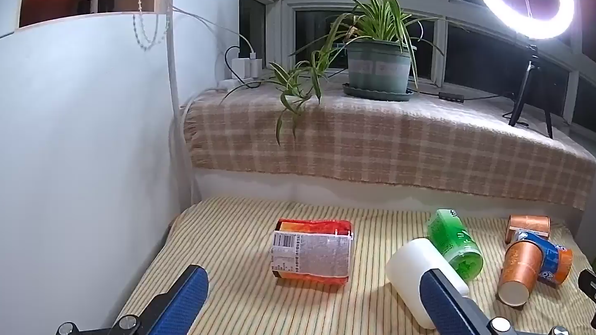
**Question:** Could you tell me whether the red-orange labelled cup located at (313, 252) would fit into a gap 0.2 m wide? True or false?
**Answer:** True.

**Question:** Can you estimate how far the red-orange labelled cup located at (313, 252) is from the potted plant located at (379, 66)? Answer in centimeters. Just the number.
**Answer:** 36.1

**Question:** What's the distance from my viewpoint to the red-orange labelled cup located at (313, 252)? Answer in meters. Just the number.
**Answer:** 0.291

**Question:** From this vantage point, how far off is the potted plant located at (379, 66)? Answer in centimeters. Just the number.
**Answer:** 42.4

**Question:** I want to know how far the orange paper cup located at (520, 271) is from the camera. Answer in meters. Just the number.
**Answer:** 0.251

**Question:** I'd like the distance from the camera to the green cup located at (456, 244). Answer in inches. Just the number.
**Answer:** 11.8

